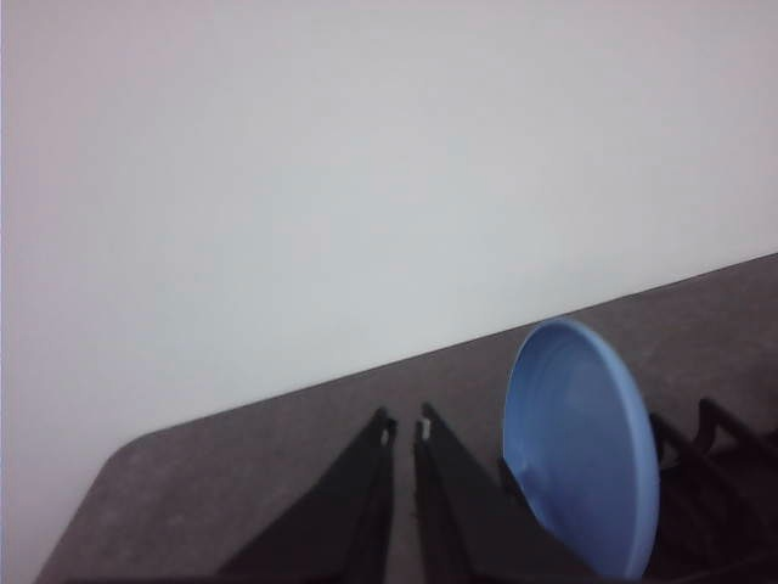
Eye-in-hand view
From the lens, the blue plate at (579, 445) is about 40.8 centimetres away.
